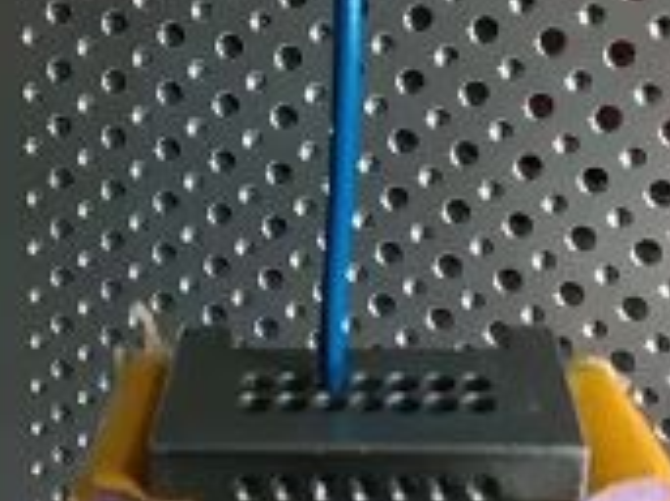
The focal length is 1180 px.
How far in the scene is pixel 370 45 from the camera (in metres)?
0.361

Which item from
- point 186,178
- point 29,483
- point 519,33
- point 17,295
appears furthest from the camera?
point 29,483

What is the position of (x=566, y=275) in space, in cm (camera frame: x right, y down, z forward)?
(7.4, 0.8, 37.4)

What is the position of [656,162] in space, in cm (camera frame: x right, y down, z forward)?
(9.6, -2.6, 35.0)

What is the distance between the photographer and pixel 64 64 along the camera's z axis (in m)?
0.399

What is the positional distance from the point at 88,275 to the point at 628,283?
7.55 inches

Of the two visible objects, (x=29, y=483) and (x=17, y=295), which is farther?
(x=29, y=483)

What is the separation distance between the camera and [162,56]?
1.257ft

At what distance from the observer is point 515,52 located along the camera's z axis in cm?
34.9

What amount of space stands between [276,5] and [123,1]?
5.2 centimetres

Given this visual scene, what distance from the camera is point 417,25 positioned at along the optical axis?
357mm

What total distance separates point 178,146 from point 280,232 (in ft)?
0.148

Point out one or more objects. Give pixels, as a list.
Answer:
- blue cable (350, 52)
- black connector (370, 409)

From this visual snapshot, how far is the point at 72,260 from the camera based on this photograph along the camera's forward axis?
428 mm

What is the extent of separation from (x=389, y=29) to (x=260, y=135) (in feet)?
0.196

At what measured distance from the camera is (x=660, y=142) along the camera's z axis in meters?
0.347

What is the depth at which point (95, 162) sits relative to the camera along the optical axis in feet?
1.342

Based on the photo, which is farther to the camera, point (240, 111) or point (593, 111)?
point (240, 111)
